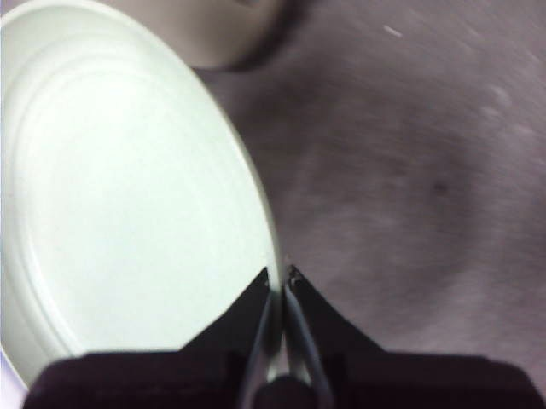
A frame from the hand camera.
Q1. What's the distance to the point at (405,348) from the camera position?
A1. Around 208 millimetres.

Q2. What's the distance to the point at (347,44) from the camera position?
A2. Around 253 millimetres.

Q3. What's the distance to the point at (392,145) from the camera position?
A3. Around 227 millimetres.

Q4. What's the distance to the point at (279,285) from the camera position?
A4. Around 116 millimetres.

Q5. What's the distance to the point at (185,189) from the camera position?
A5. Around 155 millimetres.

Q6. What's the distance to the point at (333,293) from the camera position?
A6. Around 229 millimetres.

